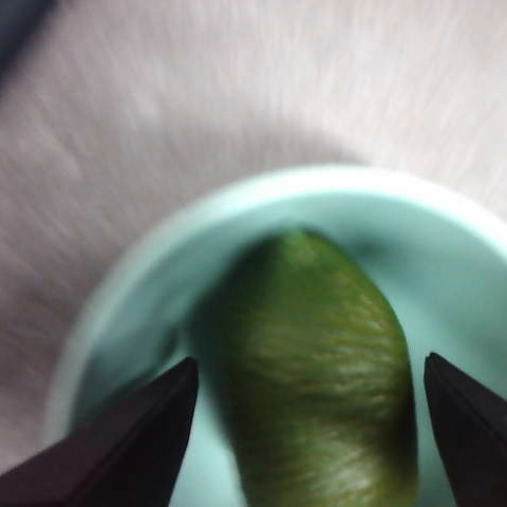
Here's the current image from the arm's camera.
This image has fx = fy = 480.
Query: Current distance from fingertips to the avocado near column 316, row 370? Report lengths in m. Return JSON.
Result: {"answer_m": 0.019}
